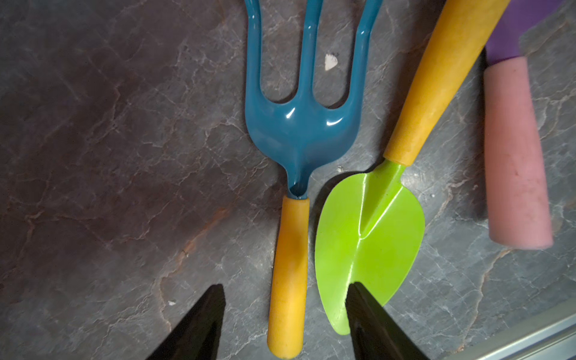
> Would the green trowel need a longer hook than the handle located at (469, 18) to pull it in to the camera?
[A] yes
[B] no
[A]
> In a horizontally flipped copy of this photo, is the handle to the left or right of the green trowel?
[A] left
[B] right
[A]
> Using top-left origin pixel coordinates, which of the handle or the green trowel has the maximum vertical coordinate?
[A] the green trowel
[B] the handle
[A]
> If the items were listed from top to bottom as they appear in the image, would the green trowel come before the handle?
[A] yes
[B] no
[B]
> Setting something down next to the green trowel but not between the green trowel and the handle, which side of the green trowel should it go, right or left?
[A] left
[B] right
[A]
